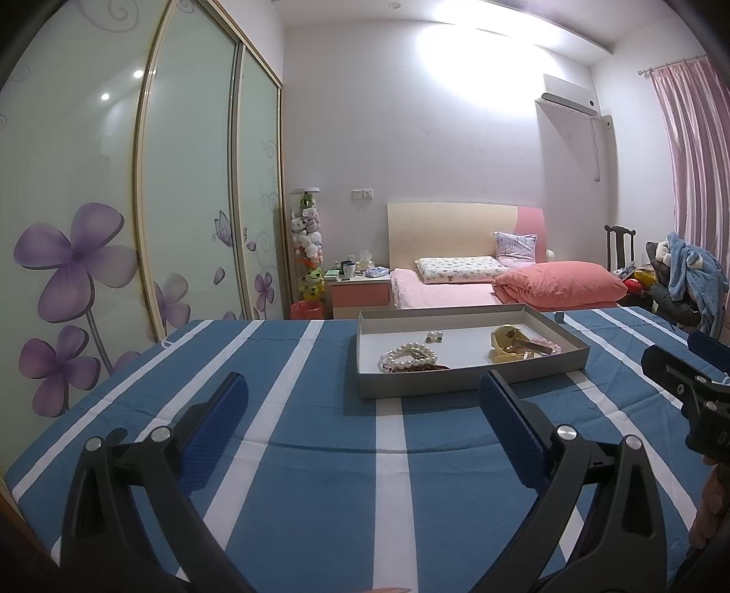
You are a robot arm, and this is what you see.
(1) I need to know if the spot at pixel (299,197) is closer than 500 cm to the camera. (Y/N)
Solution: Y
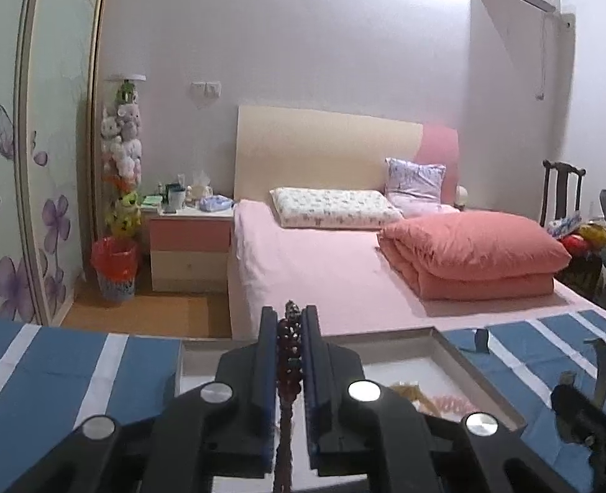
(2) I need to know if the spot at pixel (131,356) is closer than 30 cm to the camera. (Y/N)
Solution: N
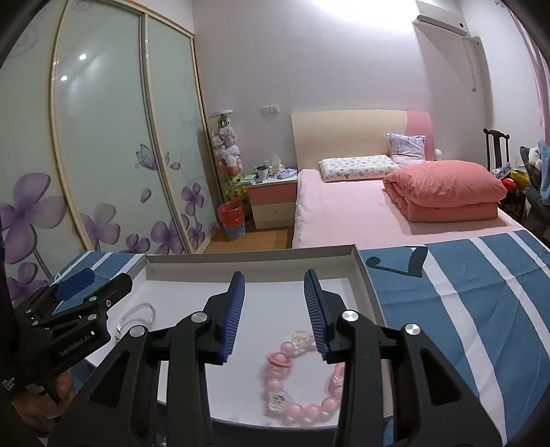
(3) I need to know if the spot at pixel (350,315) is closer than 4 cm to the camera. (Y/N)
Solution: N
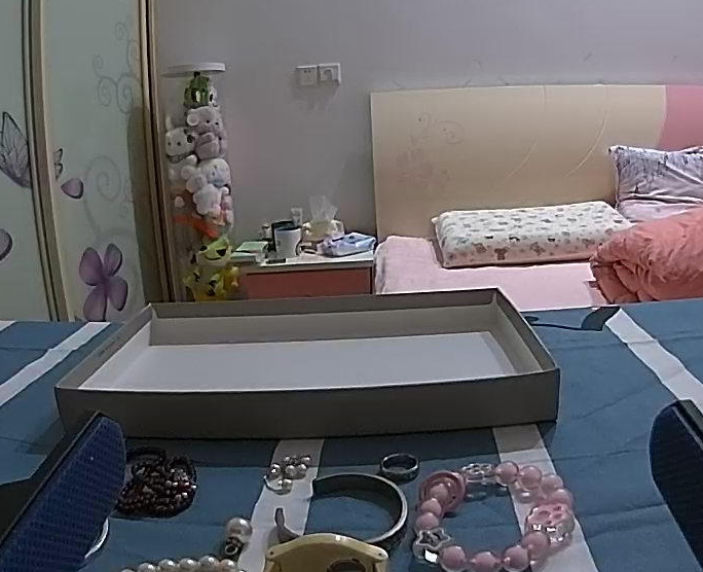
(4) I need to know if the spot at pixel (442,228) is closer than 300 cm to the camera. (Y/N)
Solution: Y
